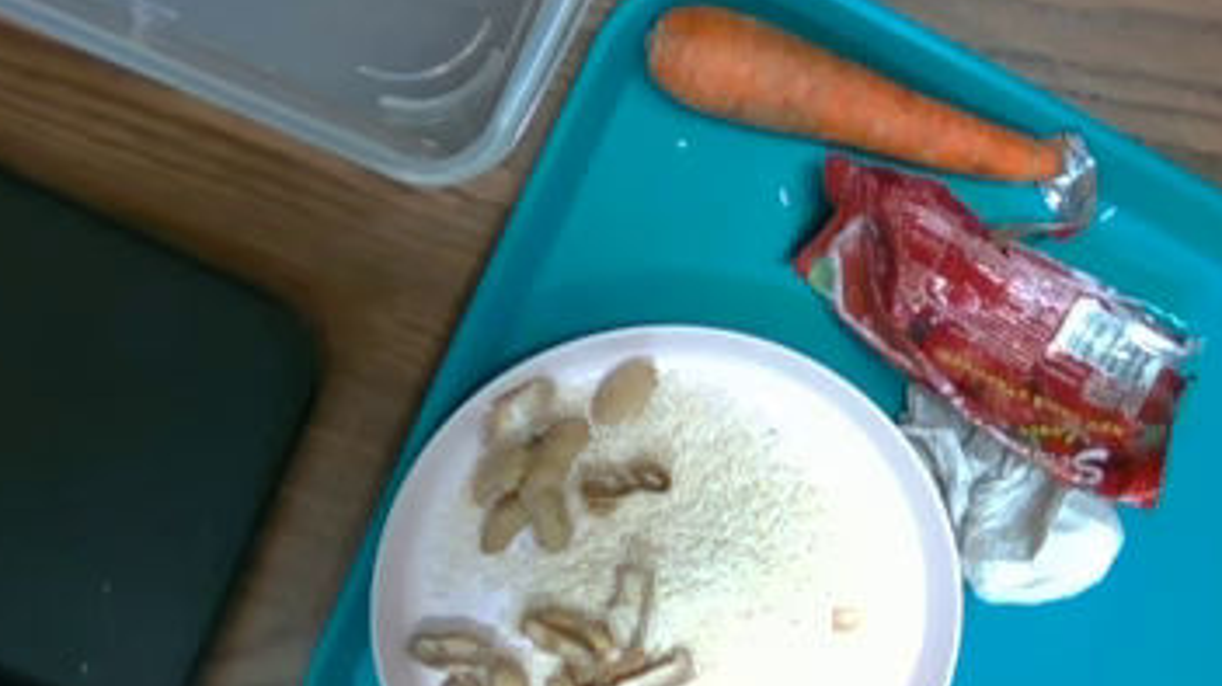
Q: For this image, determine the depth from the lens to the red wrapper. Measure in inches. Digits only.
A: 13.9
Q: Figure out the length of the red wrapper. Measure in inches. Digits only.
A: 4.6
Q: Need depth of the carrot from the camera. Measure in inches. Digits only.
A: 12.5
